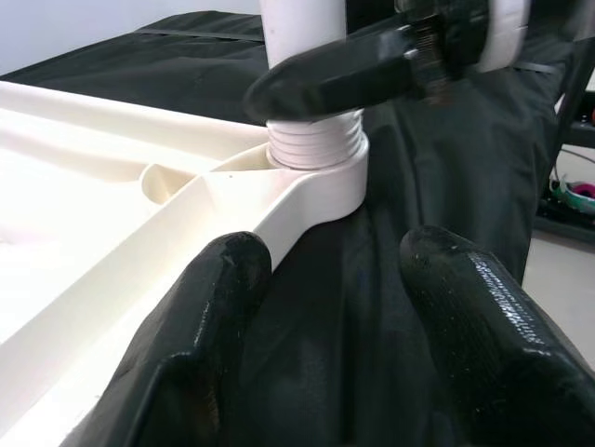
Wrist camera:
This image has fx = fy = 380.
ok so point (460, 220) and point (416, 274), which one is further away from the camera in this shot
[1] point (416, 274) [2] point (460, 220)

[2]

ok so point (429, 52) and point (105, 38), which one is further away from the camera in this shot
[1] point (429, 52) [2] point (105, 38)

[2]

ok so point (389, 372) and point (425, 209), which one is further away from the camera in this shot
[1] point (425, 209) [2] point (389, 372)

[1]

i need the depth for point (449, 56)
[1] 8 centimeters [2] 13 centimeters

[2]

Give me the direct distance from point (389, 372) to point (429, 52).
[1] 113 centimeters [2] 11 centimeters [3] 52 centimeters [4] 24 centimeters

[2]

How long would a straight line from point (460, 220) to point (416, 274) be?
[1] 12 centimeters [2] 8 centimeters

[1]

